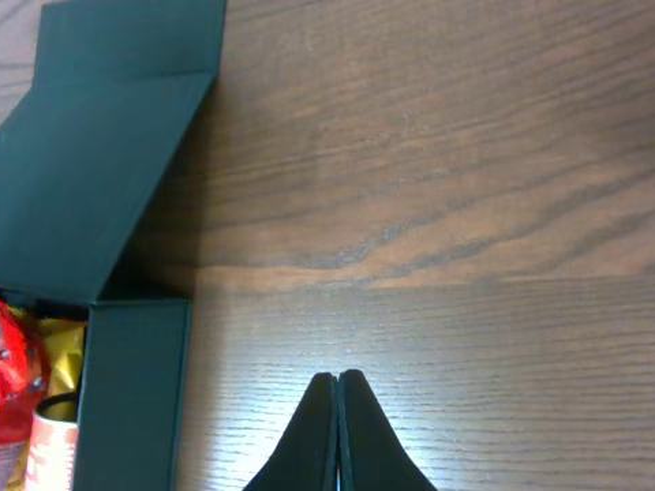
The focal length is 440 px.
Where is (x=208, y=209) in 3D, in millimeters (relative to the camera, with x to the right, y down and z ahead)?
(-83, -25, 311)

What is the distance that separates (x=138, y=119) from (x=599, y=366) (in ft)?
1.04

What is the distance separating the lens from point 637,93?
0.22 meters

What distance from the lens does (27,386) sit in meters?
0.29

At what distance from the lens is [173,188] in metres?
0.32

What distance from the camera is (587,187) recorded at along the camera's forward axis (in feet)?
0.73

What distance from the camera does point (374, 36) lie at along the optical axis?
27.4cm

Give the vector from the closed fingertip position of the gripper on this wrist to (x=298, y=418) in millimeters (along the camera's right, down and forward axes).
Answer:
(-5, -7, -24)

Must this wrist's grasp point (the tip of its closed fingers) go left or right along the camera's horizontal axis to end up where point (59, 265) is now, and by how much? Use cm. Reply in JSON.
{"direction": "left", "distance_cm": 15.2}

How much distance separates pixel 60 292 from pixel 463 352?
0.22m

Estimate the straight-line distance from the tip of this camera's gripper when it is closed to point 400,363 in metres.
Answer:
0.17

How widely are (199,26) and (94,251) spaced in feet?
0.61

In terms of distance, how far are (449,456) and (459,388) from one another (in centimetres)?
3.7

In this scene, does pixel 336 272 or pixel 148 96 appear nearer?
pixel 336 272

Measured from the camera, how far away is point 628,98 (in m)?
0.22

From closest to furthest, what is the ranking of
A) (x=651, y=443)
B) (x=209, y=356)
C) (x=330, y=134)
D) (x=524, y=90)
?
(x=651, y=443), (x=524, y=90), (x=330, y=134), (x=209, y=356)

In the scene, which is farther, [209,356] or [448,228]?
[209,356]

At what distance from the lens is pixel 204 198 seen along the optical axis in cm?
31.3

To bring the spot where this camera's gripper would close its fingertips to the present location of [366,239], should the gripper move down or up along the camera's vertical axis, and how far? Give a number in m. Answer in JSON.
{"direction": "up", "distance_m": 0.038}

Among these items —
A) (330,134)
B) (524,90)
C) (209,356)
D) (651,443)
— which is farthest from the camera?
(209,356)

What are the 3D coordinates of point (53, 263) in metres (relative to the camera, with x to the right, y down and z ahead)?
(-0.155, 0.010, 0.251)

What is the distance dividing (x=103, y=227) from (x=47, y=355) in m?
0.11

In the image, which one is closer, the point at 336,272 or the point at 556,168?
the point at 556,168

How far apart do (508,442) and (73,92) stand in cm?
40.0

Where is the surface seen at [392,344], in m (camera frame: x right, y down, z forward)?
(0.038, 0.057, 0.256)

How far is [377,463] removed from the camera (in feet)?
0.19

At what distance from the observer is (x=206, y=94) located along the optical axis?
0.32m
